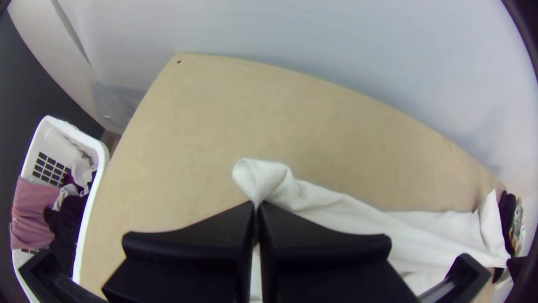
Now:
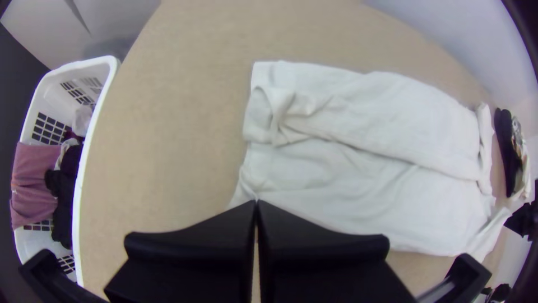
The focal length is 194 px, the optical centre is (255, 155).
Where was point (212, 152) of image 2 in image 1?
hidden
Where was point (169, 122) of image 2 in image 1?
hidden
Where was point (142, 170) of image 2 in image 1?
hidden
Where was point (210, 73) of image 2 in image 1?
[190, 219]
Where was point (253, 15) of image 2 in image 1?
[246, 136]
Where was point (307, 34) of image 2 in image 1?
[303, 173]
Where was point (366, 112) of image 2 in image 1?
hidden
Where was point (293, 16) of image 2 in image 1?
[294, 140]
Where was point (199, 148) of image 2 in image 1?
hidden
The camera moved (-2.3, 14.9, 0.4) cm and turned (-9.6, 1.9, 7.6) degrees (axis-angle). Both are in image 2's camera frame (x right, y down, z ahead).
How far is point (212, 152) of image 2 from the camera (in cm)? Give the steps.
In image 1: hidden, so can't triangulate
Depth ~ 19.5 cm
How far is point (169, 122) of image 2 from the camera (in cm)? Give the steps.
In image 1: hidden, so can't triangulate
Depth ~ 20.2 cm
